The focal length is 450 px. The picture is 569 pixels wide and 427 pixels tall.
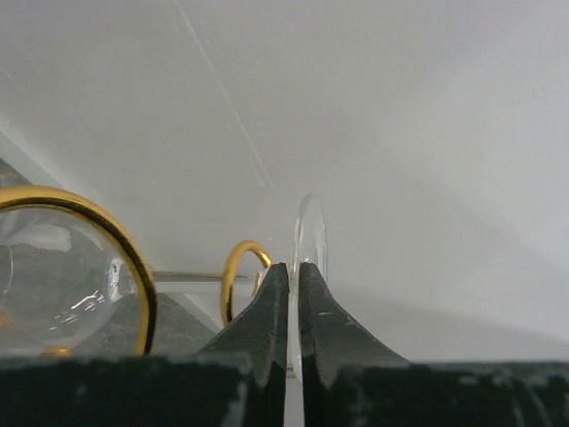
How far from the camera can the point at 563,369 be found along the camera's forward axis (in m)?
0.032

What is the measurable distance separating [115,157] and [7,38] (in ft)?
0.479

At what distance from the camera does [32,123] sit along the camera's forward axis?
44.9 cm

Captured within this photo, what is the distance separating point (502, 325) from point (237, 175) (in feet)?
1.838

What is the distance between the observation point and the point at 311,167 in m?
0.464

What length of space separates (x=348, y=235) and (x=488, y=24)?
1.017 ft

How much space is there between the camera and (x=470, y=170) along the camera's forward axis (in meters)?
0.442

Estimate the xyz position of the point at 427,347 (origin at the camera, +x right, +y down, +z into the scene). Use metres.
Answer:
(0.288, 0.270, 0.886)

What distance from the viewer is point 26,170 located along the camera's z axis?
0.475 meters

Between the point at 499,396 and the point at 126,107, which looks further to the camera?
the point at 126,107

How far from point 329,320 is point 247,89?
0.321m

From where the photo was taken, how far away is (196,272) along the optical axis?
2.284ft

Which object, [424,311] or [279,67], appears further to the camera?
[424,311]

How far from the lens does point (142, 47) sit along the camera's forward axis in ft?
1.181

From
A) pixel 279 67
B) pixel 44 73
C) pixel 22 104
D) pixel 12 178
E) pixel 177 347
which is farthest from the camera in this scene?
pixel 177 347

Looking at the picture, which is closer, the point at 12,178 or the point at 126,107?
the point at 126,107

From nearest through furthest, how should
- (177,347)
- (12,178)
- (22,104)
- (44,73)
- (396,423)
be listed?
(396,423) < (44,73) < (22,104) < (12,178) < (177,347)

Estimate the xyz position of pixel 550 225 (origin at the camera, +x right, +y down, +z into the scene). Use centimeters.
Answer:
(31.0, 1.4, 50.4)

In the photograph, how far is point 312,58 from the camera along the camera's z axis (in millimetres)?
353

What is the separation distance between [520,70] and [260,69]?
206 millimetres

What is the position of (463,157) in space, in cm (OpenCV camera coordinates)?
(17.4, -5.5, 42.6)

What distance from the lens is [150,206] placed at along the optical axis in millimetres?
554

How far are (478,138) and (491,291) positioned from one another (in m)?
0.343
